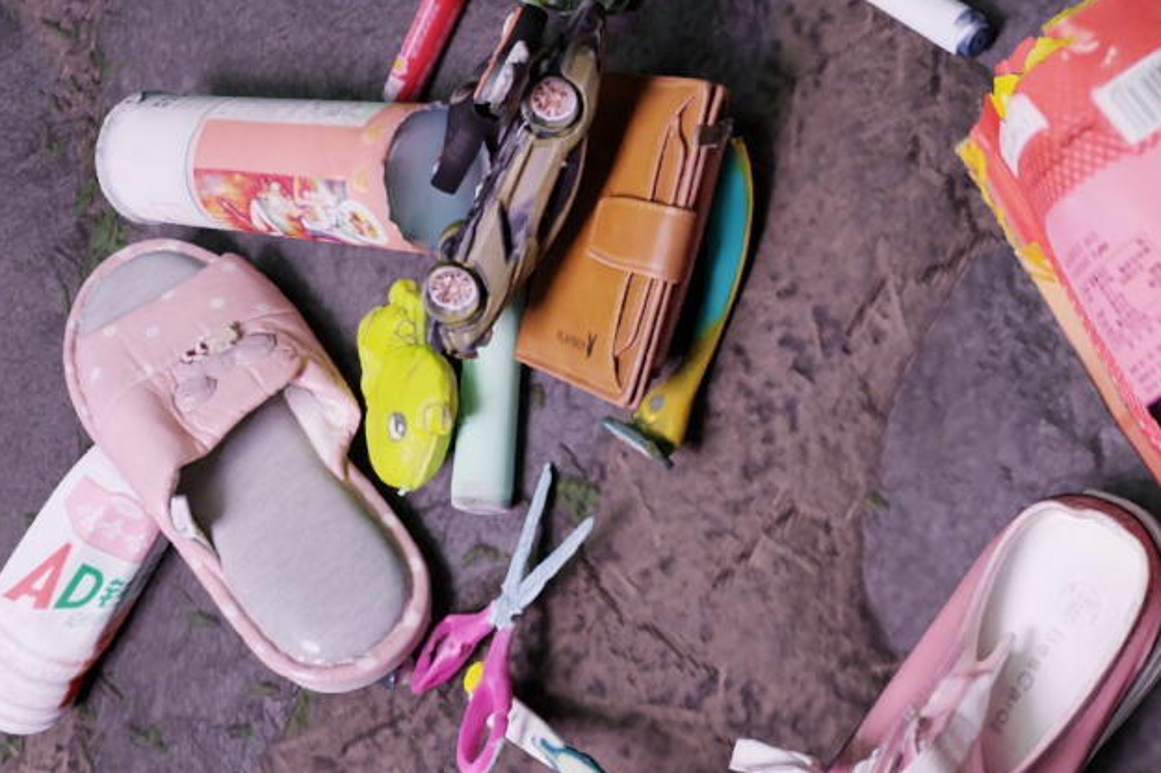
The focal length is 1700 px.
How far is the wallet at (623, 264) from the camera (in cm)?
68.8
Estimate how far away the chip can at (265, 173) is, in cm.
82.7
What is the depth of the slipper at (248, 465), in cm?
79.6
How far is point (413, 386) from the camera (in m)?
0.746
